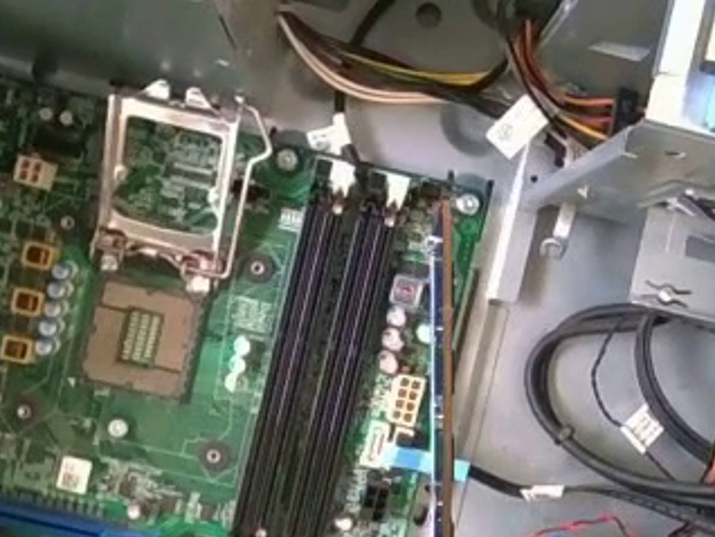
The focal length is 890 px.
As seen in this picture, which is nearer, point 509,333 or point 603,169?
point 603,169

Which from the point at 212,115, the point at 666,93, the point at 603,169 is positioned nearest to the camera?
the point at 666,93

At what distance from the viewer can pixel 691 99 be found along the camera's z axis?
205 millimetres

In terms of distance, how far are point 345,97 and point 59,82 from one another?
11.2cm

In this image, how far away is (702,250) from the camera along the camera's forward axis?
307mm

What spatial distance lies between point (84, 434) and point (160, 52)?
15.1 cm

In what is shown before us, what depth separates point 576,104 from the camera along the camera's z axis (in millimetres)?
329

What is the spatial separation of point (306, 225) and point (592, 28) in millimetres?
126

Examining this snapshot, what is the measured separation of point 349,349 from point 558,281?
3.63 inches

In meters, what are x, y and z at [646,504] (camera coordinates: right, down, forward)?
(0.108, 0.089, 0.324)

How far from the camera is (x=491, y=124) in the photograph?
36.2 centimetres

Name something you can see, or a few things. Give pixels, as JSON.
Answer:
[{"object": "ram", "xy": [441, 389]}]

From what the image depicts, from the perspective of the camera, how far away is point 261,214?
34.9 centimetres

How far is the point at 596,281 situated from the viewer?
0.36 metres

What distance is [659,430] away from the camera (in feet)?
1.15

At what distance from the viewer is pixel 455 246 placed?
349 mm

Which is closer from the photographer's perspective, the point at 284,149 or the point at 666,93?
the point at 666,93

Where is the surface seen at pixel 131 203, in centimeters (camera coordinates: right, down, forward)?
(-8.7, -2.5, 34.8)
